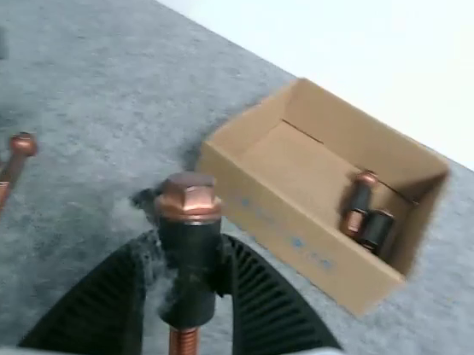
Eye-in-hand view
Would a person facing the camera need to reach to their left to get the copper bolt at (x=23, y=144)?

no

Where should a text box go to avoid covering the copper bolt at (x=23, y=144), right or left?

right

